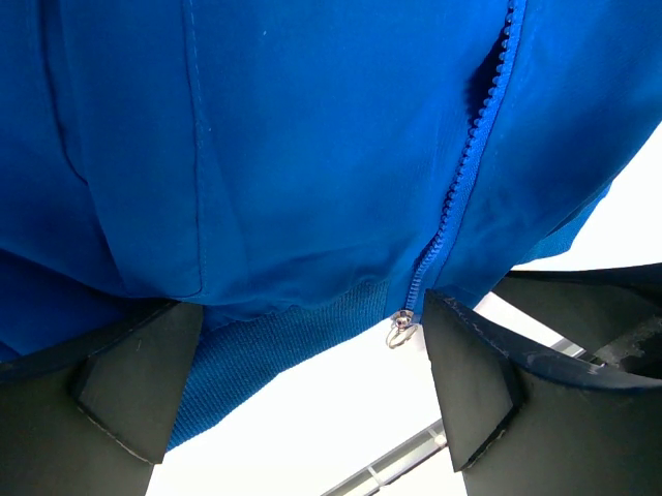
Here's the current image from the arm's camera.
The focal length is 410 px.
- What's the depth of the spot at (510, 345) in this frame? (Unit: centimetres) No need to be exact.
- 9 cm
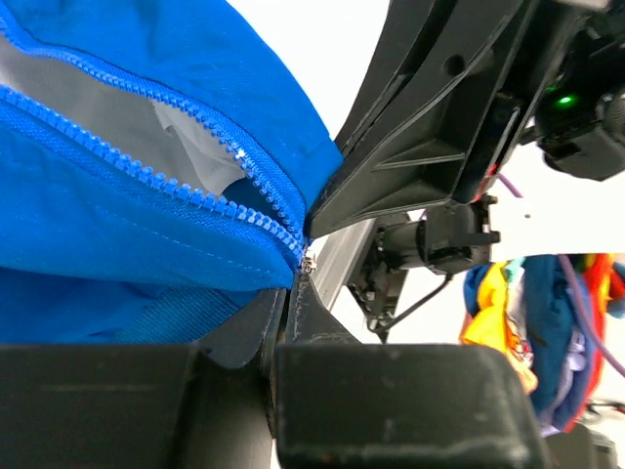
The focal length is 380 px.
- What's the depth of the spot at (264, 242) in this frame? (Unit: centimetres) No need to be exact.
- 13 cm
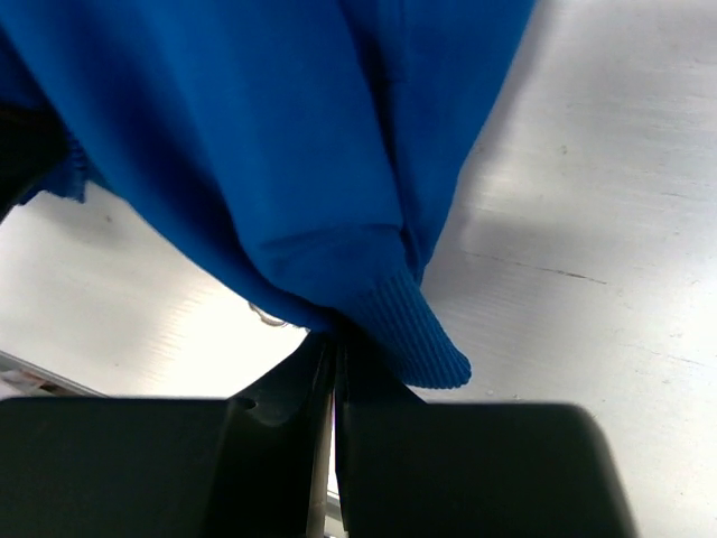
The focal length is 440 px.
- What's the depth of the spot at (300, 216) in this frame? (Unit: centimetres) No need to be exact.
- 10 cm
